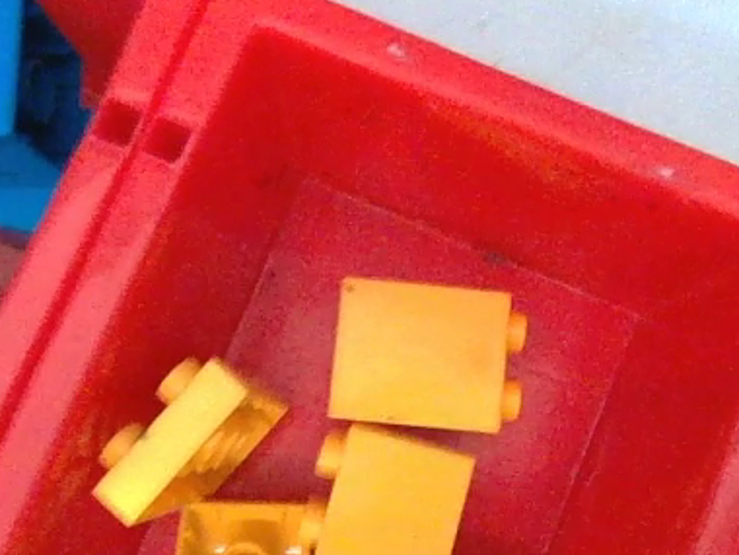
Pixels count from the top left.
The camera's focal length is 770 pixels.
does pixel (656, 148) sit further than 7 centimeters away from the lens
yes
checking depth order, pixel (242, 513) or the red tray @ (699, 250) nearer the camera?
I'd say the red tray @ (699, 250).
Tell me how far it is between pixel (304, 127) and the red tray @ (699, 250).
It's about 8.6 centimeters.
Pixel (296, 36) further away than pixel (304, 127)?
no
